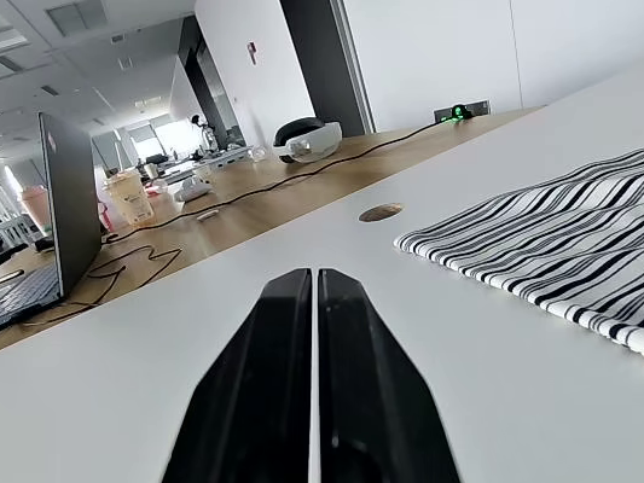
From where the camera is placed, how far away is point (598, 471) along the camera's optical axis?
10.4 cm

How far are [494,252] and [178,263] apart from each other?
388mm

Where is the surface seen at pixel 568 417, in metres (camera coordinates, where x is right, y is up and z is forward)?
(0.086, -0.061, 0.123)

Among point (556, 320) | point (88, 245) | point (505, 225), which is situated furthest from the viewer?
point (88, 245)

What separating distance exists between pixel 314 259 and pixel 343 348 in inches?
10.77

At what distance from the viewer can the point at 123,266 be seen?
1.880 ft

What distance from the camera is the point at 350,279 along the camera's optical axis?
0.281 ft

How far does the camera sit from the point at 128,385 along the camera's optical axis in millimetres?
239

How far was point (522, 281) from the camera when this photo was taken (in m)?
0.201

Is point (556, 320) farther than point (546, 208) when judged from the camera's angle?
No

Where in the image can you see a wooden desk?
(179, 223)

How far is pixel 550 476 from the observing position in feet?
0.352

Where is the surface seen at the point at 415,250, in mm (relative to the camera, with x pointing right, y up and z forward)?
(73, -7, 284)

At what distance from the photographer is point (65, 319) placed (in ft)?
1.393

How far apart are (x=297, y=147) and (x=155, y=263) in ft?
1.798

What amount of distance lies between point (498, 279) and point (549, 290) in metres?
0.027

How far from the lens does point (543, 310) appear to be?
0.177 m

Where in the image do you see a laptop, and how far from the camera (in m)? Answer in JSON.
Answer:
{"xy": [63, 210], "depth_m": 0.522}

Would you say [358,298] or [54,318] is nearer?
[358,298]
